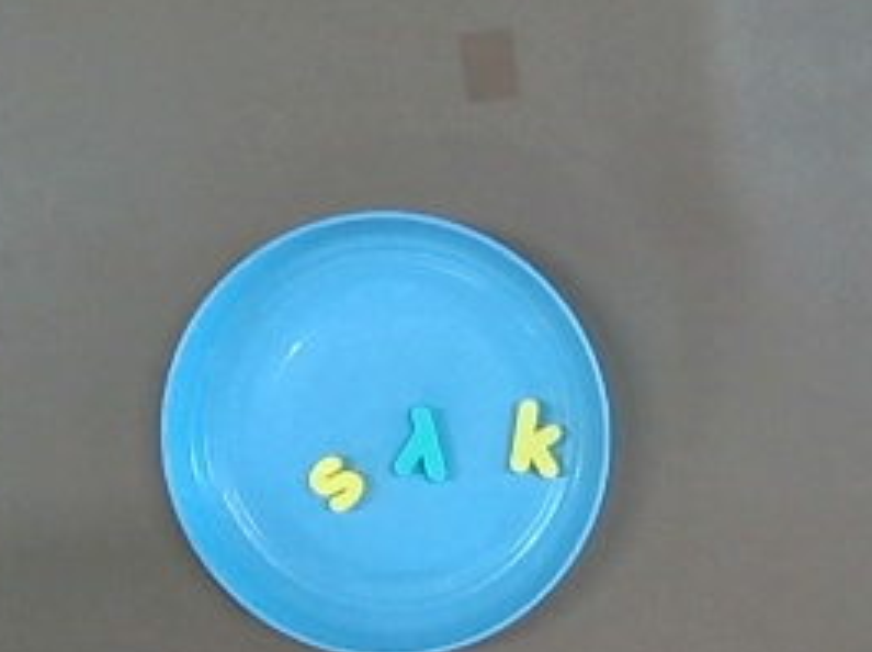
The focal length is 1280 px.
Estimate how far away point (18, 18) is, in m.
0.56
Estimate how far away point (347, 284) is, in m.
0.57
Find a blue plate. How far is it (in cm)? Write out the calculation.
Pixel: (380, 298)
Edges: (176, 506), (601, 364)
Span in the image = sqrt((601 - 176)**2 + (506 - 364)**2) = 448 px
Actual span ~ 19.8 cm
Depth = focal length * actual span / span in the image = 1280 * 19.8 / 448 = 56.6 cm
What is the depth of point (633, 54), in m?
0.56
